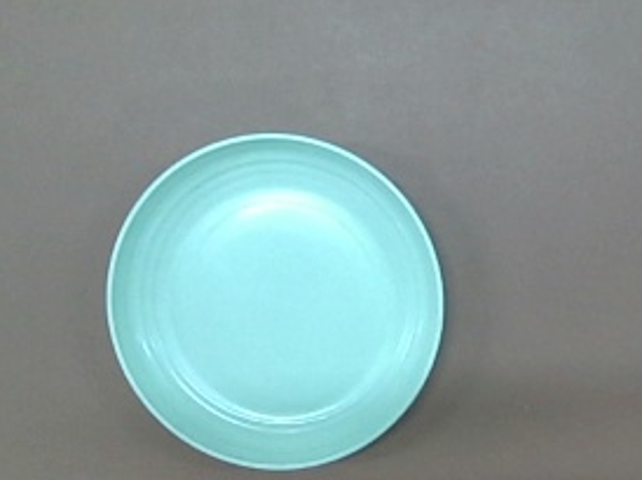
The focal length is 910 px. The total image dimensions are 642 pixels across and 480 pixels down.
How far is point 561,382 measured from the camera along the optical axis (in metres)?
0.54

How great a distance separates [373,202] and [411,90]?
0.07m

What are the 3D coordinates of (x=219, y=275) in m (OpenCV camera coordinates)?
(-0.060, 0.022, 0.553)

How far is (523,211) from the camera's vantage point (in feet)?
1.77

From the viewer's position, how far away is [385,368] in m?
0.54

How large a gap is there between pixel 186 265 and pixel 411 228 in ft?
0.45

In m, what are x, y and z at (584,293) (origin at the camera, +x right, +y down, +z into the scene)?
(0.159, 0.032, 0.538)

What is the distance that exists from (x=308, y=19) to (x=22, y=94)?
0.18m

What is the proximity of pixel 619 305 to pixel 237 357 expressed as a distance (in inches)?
9.19

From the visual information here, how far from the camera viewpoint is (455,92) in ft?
1.77

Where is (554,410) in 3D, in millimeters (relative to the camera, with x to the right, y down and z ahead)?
(143, 105, 542)

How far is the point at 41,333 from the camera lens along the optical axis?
1.879 ft

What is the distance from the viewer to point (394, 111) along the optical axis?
545 mm

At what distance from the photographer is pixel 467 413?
54.8 cm

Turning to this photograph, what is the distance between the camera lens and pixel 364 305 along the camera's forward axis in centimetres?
54.4

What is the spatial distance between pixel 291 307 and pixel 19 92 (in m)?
0.21

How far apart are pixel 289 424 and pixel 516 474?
0.14m

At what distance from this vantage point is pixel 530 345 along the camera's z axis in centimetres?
54.2
